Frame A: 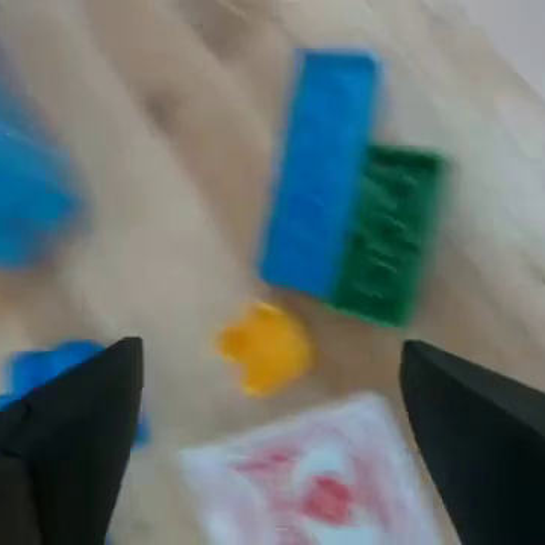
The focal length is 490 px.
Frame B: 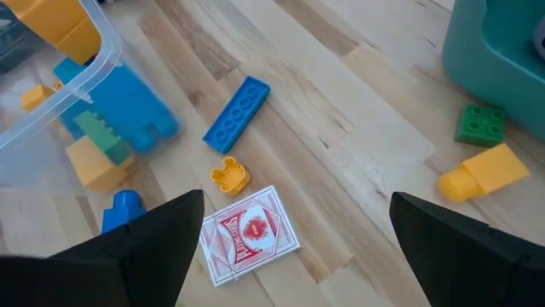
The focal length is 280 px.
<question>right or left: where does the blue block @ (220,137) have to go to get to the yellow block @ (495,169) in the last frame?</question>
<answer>right</answer>
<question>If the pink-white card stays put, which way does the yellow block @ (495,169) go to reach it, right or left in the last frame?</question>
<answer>left</answer>
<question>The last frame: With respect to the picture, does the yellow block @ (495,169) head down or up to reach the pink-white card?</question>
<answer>down</answer>
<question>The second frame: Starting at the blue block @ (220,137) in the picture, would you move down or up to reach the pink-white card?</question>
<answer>down</answer>
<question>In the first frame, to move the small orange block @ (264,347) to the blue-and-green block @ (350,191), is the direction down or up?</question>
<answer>up</answer>
